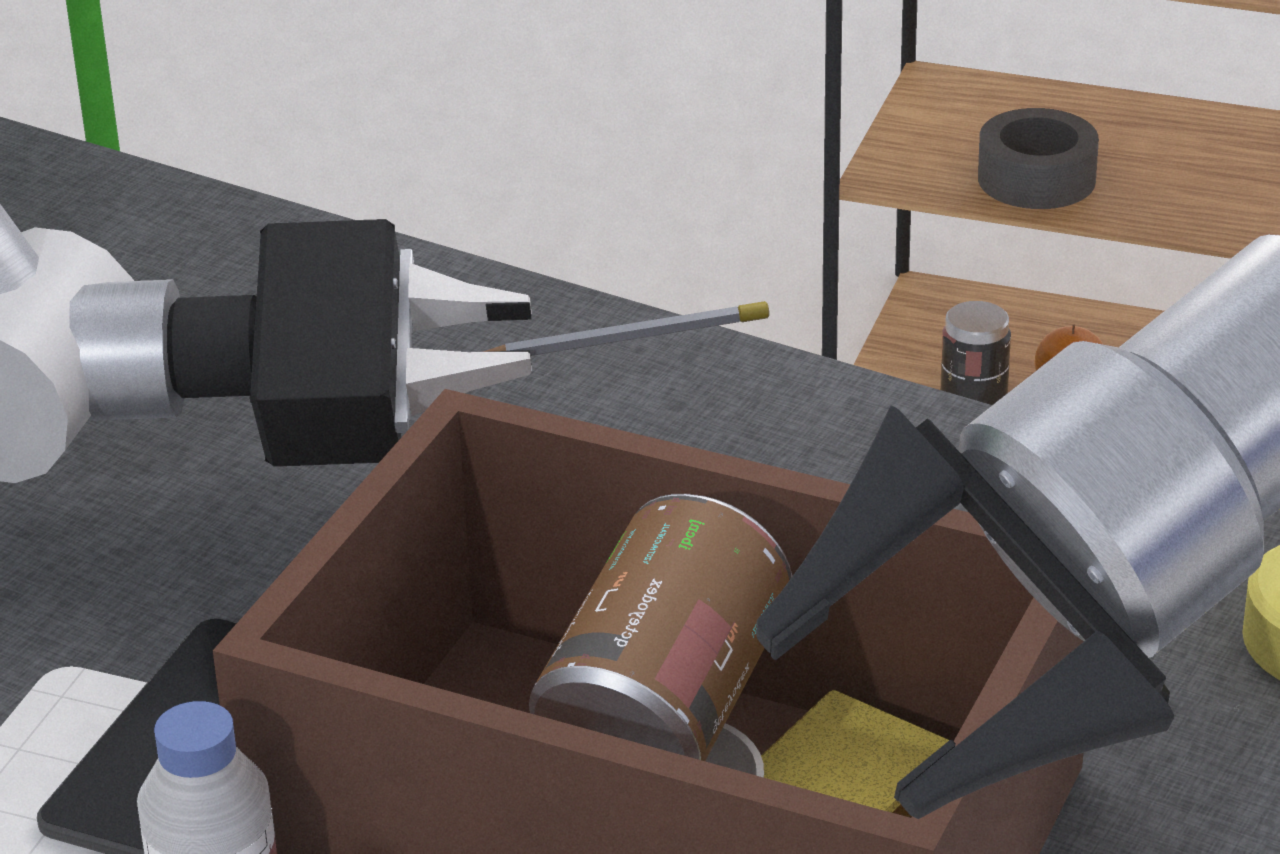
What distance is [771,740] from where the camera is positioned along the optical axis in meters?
1.34

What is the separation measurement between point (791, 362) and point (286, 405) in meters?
0.32

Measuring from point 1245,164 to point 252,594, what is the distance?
179.6cm

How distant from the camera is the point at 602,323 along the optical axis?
1.63m

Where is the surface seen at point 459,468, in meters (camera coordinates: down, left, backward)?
(0.018, 0.080, -1.362)

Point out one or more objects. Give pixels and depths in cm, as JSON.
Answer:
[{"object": "bottle", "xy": [203, 788], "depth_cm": 118.1}, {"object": "pencil", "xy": [640, 329], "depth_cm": 142.5}]

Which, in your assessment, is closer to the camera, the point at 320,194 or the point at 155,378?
the point at 155,378

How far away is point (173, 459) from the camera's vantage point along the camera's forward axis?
5.041 feet

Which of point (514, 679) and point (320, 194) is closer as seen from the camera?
point (514, 679)

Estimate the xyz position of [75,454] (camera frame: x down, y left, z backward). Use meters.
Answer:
(0.014, 0.282, -1.542)

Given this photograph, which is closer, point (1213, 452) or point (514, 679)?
point (1213, 452)

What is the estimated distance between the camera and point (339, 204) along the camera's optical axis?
11.572 ft

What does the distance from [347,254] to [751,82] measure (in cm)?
236.0

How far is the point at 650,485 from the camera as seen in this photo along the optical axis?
1324 millimetres

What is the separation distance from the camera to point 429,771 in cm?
119.8

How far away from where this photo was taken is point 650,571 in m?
1.24

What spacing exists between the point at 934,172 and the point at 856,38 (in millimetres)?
838

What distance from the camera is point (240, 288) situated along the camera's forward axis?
5.474ft
